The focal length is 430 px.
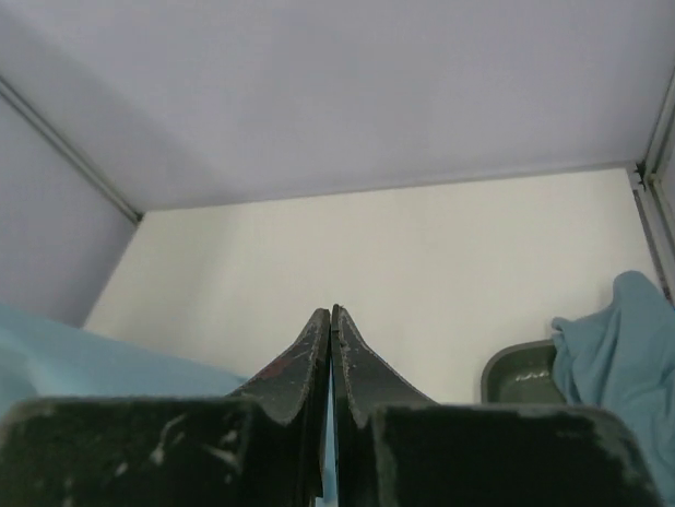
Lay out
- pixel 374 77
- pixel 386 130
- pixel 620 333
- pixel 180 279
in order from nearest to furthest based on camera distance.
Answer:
pixel 620 333 → pixel 374 77 → pixel 386 130 → pixel 180 279

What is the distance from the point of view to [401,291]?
749mm

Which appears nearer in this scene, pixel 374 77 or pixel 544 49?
pixel 544 49

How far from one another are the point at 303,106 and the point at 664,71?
0.59 metres

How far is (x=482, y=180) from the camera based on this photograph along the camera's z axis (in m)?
0.85

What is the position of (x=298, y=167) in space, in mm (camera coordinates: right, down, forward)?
(-85, -188, 942)

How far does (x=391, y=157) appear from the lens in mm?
875

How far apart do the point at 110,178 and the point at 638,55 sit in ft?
3.69

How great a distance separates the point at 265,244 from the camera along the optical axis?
923 millimetres

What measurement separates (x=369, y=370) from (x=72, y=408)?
6.4 centimetres

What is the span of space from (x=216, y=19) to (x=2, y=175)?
569mm

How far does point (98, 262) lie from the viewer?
1.08 metres

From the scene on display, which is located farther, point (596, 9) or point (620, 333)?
point (596, 9)

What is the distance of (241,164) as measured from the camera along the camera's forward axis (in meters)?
0.96

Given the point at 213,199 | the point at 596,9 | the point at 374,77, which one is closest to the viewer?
the point at 596,9

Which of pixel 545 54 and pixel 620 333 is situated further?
pixel 545 54

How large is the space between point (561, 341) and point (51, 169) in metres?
1.08

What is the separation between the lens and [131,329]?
0.90 m

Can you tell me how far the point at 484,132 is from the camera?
0.79 m

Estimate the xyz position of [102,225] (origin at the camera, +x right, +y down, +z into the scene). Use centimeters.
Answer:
(-60.2, -7.1, 109.4)

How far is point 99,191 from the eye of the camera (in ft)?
3.57

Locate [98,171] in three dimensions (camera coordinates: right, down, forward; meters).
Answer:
(-0.592, -0.205, 1.062)

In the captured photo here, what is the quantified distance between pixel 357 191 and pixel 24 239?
0.72 m
